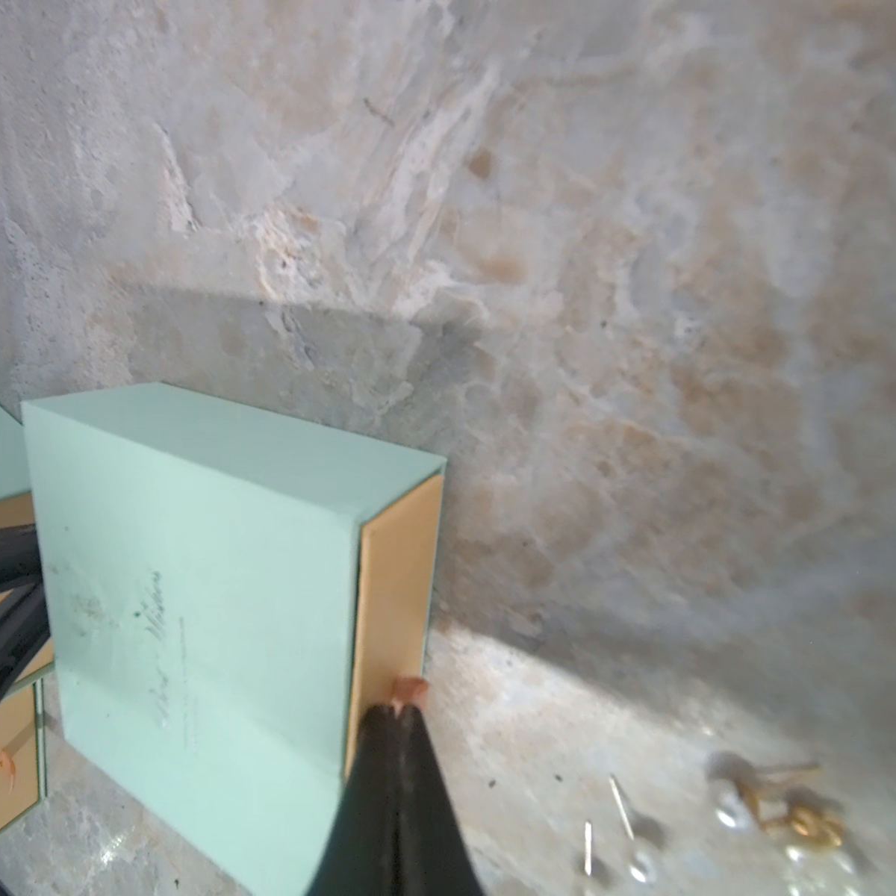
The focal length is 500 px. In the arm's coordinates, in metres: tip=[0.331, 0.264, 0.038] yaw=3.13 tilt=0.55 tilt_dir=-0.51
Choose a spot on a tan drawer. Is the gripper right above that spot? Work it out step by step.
Tan drawer: pixel (393, 590)
Going straight down, the gripper lands at: (455, 663)
Offset right in the picture: about -0.003 m
Offset up in the picture: about 0.026 m
Picture right, in the arm's axes = (cos(yaw), sin(yaw)) = (cos(3.13), sin(3.13)) = (-1.000, 0.012)
Picture up, in the arm's axes = (-sin(yaw), cos(yaw)) = (-0.012, -1.000)
Move = offset right * picture right + offset up * picture up = -0.003 * (-1.000, 0.012) + 0.026 * (-0.012, -1.000) = (0.003, -0.026) m
New position = tip + move = (0.331, 0.264) + (0.003, -0.026) = (0.334, 0.238) m
Distance to move = sqrt(0.003^2 + (-0.026)^2) = 0.026 m
Lined up (within 0.02 m)? 0.026 >= 0.02, so no
